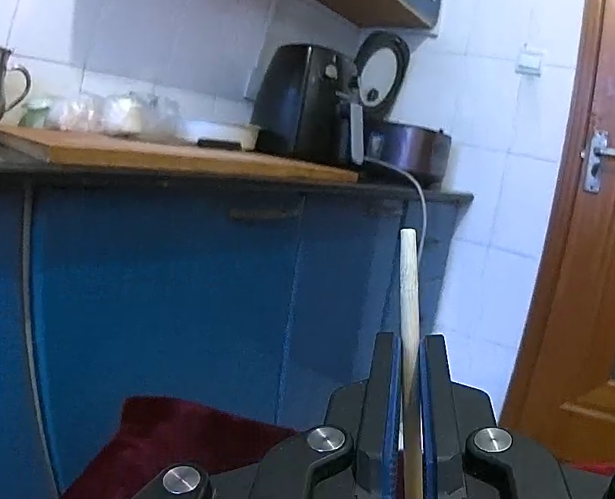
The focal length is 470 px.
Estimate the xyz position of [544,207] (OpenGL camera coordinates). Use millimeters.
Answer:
(695, 122, -1253)

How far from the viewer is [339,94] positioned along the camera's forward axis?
1.05 metres

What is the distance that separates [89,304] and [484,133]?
1233 mm

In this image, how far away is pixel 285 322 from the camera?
83.1cm

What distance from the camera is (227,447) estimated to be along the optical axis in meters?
0.36

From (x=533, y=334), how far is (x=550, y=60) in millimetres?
849

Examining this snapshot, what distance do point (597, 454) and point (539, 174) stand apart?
91.7 cm

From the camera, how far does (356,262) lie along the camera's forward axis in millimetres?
979

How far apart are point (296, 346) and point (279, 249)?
216 millimetres

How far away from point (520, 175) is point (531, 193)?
65 millimetres

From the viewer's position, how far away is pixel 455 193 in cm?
130.8

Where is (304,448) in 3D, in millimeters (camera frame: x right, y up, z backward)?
(-2, -36, -80)

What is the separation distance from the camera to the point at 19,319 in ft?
1.44

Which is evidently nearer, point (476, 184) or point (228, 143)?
point (228, 143)

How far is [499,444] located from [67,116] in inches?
32.46

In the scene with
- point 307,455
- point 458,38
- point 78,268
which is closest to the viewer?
point 307,455

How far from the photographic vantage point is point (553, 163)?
4.011 feet

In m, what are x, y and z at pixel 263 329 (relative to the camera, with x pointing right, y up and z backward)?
(-0.078, -0.135, -0.788)

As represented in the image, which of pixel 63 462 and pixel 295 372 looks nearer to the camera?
pixel 63 462

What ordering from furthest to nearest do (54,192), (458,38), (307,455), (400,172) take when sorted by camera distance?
(458,38) > (400,172) > (54,192) > (307,455)

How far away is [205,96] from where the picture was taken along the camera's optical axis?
1.17m

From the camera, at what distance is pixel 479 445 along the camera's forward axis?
7.4 cm

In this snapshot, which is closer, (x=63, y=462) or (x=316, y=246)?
(x=63, y=462)
